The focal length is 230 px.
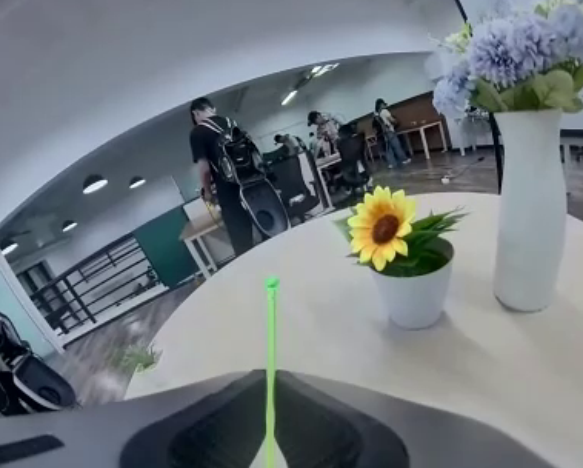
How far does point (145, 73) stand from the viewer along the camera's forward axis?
2.166 metres

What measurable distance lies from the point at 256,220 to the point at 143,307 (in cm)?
224.2

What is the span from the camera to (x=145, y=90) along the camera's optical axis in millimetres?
2216

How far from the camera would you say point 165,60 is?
2220 mm

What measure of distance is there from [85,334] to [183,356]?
3649mm

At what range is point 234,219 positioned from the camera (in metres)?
1.766

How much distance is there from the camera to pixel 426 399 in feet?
0.605

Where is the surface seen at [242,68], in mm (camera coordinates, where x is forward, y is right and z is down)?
(2580, -580, -2082)

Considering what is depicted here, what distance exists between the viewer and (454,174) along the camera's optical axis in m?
3.005

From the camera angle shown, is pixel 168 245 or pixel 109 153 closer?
pixel 168 245

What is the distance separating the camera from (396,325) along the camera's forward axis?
0.965 feet

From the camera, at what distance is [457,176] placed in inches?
113.86

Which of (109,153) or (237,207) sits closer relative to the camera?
(237,207)

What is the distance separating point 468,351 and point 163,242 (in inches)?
119.34

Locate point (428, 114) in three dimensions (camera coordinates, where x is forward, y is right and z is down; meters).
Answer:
(4.253, 2.823, -2.490)

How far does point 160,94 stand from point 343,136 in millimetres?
2233

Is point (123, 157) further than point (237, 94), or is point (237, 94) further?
point (237, 94)

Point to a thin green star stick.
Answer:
(269, 447)
